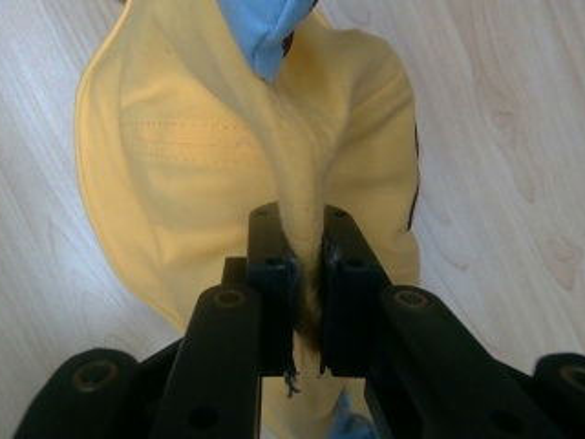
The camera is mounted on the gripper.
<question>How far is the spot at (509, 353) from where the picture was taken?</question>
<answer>about 0.286 meters</answer>
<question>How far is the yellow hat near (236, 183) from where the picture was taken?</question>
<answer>about 0.120 meters</answer>
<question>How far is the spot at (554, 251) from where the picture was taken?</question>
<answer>about 0.283 meters</answer>
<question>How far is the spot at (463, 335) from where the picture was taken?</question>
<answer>about 0.065 meters</answer>
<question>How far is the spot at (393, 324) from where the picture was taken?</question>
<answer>about 0.068 meters</answer>
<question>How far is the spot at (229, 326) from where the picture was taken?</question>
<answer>about 0.065 meters</answer>
